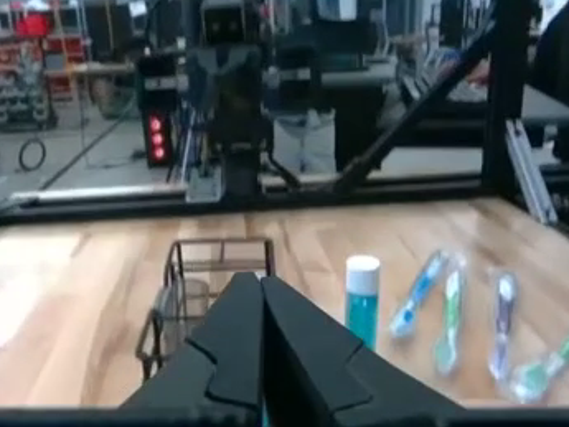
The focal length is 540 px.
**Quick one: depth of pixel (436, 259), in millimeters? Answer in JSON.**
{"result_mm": 653}

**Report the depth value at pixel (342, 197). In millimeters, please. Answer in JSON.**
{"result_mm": 837}

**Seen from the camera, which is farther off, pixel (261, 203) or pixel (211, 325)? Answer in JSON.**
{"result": "pixel (261, 203)"}

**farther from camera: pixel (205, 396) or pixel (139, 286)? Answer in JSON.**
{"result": "pixel (139, 286)"}

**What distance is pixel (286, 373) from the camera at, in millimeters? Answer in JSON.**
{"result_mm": 81}

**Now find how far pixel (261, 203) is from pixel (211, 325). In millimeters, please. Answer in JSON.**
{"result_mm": 737}

